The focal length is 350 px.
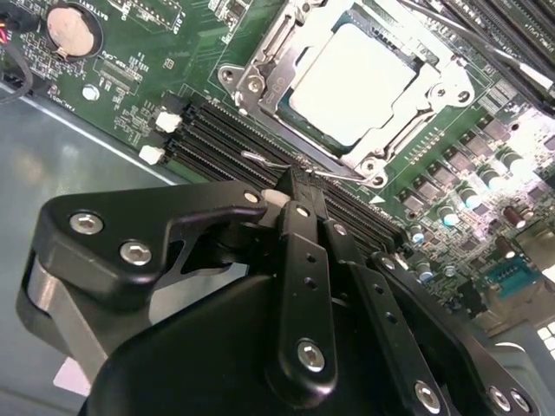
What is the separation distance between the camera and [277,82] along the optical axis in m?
0.153

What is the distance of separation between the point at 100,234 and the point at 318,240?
0.073 m

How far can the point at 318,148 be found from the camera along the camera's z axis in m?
0.173

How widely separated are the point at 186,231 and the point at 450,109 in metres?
0.138

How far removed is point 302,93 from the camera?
15.4 centimetres

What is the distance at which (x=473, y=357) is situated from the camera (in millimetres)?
87

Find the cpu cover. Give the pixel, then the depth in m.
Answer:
(260, 83), 0.155 m

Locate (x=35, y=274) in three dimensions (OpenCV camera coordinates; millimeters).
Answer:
(-50, 14, 70)

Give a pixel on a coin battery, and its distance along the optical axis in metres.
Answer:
(75, 30), 0.147 metres

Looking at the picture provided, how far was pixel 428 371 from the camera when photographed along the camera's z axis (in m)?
0.072

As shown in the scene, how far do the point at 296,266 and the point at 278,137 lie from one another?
4.01 inches

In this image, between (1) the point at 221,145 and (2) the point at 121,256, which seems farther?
(1) the point at 221,145

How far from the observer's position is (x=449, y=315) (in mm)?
103

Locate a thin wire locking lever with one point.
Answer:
(260, 160)

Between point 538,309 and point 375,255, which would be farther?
point 538,309

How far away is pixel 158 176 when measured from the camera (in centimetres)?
18.4

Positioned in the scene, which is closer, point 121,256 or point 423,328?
point 121,256

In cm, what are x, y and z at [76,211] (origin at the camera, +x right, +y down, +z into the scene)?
(-4.2, 0.1, 7.2)

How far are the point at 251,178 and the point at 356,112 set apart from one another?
6.4 cm

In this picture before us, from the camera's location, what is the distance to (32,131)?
0.158 meters
